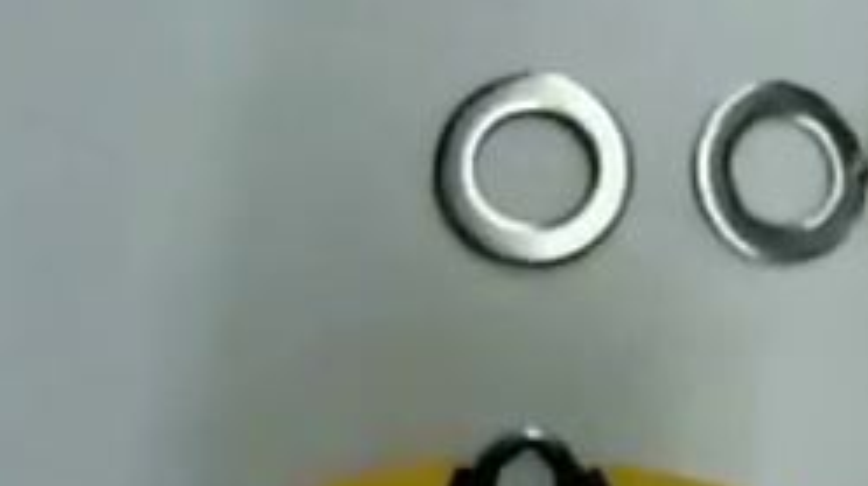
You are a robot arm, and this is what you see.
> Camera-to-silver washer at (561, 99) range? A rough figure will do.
The camera is 14 cm from the silver washer at (561, 99).
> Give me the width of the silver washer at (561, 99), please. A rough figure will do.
About 3 cm across.
